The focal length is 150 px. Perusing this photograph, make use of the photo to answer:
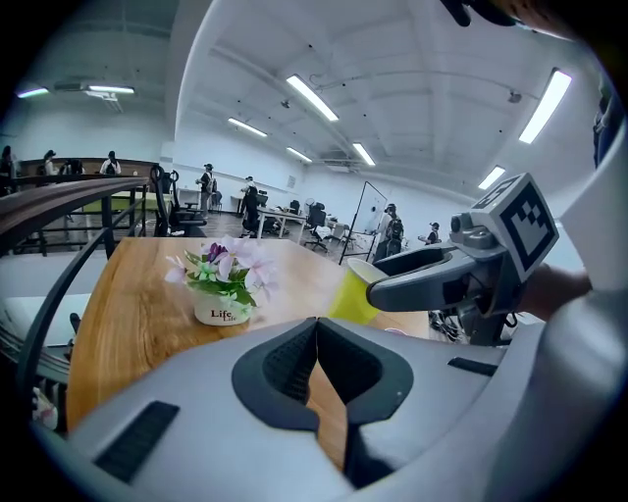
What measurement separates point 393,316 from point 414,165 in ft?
18.210

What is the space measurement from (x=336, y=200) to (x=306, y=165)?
249.7 cm

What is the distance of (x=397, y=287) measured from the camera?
0.105 meters

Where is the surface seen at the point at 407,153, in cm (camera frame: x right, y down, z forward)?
(298.6, -304.8, 379.9)

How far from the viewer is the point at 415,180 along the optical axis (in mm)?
4201

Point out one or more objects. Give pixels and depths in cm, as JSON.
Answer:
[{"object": "yellow cup", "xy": [351, 292], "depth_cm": 15.0}]

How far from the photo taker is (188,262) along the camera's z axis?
43.1 centimetres

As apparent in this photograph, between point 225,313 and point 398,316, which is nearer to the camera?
point 225,313

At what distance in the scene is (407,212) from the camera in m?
4.441

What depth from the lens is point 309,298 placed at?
0.464 metres

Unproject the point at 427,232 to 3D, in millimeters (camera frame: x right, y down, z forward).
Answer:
(3604, -499, 4052)

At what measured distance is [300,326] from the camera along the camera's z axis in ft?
0.299

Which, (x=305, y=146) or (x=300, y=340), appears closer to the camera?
(x=300, y=340)

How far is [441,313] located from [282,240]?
2798mm

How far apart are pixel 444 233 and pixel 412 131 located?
3115 millimetres

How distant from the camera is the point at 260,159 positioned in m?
5.188

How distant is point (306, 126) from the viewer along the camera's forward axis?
3.933 metres

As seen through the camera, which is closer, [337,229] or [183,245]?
[183,245]
